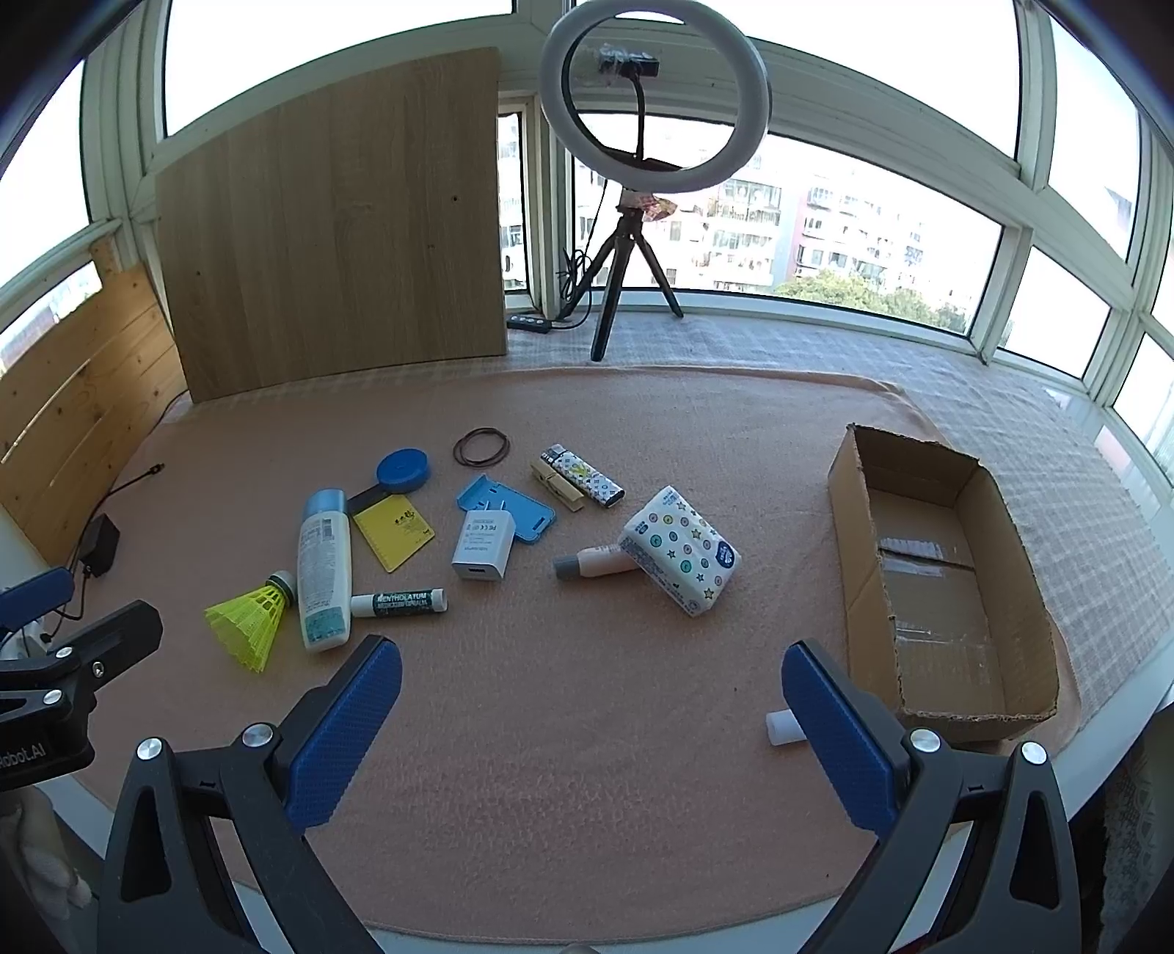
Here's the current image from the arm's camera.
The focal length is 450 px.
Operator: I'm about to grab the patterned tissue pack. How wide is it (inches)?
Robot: 3.0in.
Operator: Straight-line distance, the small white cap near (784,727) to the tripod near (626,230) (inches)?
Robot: 21.5in.
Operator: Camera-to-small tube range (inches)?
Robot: 12.2in.
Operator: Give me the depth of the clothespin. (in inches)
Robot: 14.4in.
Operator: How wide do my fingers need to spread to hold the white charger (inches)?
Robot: 1.5in.
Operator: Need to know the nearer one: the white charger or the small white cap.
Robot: The small white cap.
